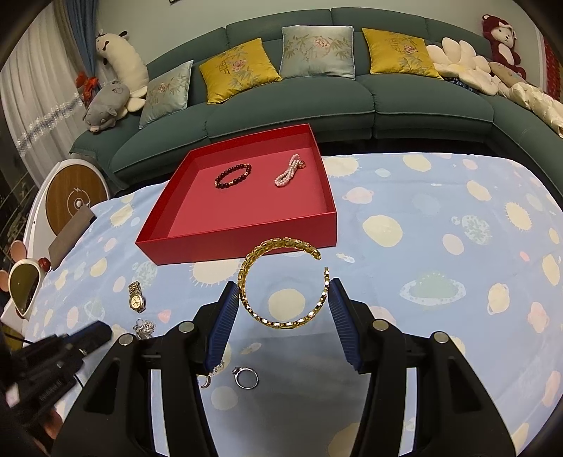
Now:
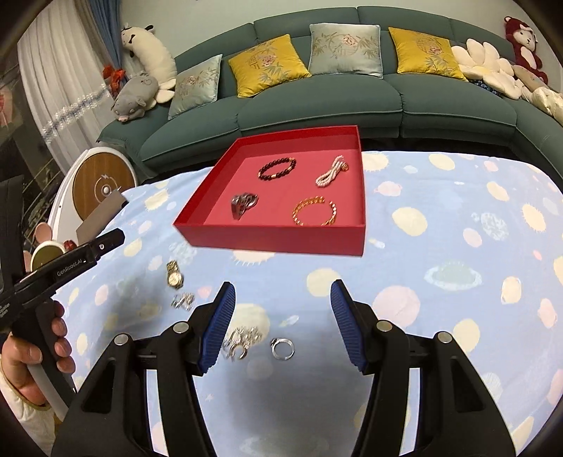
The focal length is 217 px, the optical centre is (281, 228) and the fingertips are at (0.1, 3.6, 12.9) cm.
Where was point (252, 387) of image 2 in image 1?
[218, 416]
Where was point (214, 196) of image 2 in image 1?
[174, 208]
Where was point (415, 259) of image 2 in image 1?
[389, 273]
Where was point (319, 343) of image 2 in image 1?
[285, 371]
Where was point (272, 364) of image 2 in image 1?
[236, 394]
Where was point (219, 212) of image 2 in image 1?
[181, 223]
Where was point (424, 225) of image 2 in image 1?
[399, 234]
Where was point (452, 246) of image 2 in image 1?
[430, 256]
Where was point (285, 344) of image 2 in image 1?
[248, 373]
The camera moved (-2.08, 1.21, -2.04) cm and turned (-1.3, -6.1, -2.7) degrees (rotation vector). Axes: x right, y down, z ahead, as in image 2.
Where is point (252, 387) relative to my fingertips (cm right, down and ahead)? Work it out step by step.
Match in image 1: (218, 416)
Lens distortion: too large to triangulate
Depth ~ 15.7 cm
Right of the camera ~ -2.7 cm
Down from the camera ~ 14.5 cm
From the fingertips = (right, down, depth) - fingertips = (-2.7, 14.5, 15.7) - (0.1, 3.6, 12.9) = (-2.8, 10.9, 2.8) cm
Between the fingers? no
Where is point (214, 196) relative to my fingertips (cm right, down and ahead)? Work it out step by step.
Match in image 1: (174, 208)
Lens distortion: too large to triangulate
Depth ~ 35.6 cm
Right of the camera ~ -11.5 cm
Down from the camera ~ -5.5 cm
From the fingertips = (right, down, depth) - fingertips = (-11.5, -5.5, 35.6) - (0.1, 3.6, 12.9) = (-11.6, -9.1, 22.7) cm
Between the fingers? no
